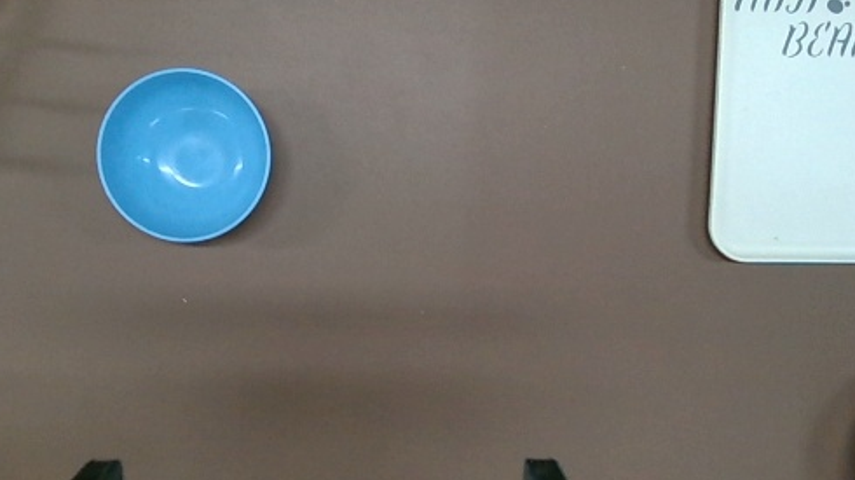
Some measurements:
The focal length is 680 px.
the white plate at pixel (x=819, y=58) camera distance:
58 cm
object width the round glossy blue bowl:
13 cm
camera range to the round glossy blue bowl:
56 cm
